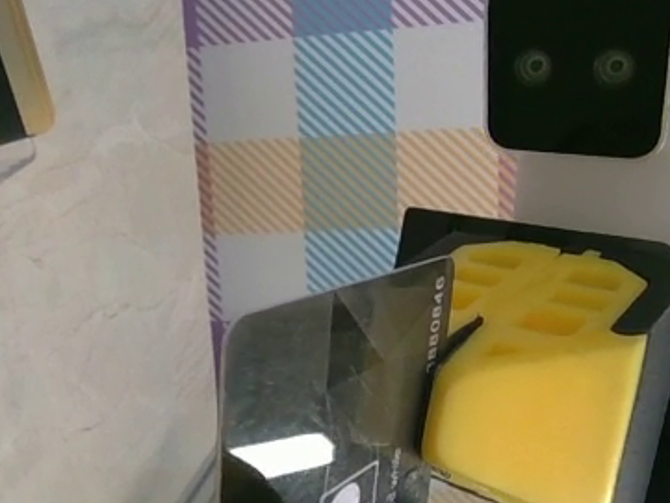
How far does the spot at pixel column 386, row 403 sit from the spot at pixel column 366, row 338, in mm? Roughly 13 mm
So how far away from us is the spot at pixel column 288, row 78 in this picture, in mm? Roughly 670 mm
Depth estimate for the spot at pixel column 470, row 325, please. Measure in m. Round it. Roughly 0.13 m
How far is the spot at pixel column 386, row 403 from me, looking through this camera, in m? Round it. Roughly 0.11 m
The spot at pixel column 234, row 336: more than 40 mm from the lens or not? Yes
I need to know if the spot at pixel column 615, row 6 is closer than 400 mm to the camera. Yes
